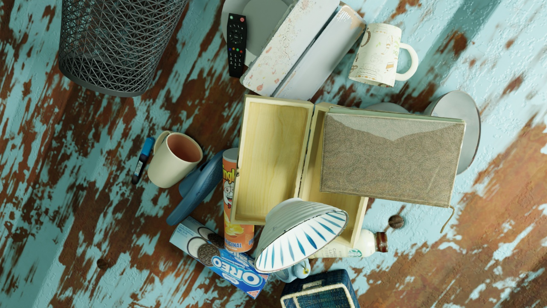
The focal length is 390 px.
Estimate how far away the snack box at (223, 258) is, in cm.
85.9
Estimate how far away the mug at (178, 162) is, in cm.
82.8
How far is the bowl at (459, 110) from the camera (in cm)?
68.7
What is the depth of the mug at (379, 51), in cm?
69.7
